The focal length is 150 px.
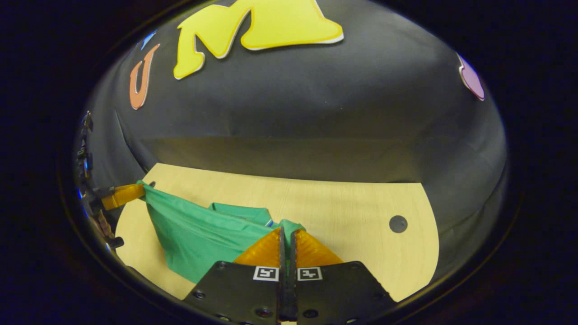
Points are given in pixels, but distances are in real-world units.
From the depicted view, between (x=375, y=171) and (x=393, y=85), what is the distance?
9.19 inches

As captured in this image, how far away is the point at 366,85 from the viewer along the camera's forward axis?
0.15 metres

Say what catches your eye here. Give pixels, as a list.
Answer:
- green shirt (198,235)

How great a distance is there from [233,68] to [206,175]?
1.285 feet

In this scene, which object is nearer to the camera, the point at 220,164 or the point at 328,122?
the point at 328,122

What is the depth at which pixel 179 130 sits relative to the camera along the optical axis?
0.29 metres

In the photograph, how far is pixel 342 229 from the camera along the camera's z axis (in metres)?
0.27

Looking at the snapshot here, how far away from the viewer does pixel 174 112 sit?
0.836 ft

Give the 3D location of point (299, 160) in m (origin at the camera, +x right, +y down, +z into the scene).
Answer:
(0.021, -0.014, 0.317)

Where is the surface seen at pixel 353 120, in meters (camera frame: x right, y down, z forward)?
(0.102, -0.083, 0.205)

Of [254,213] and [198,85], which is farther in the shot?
[254,213]

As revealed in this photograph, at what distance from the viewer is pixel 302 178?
0.38 m

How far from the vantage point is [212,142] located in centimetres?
30.6

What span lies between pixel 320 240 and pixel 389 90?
328mm

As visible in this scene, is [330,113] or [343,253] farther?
[343,253]

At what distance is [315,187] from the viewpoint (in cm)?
37.2

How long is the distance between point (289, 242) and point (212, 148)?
317mm

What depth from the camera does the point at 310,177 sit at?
37.4 cm
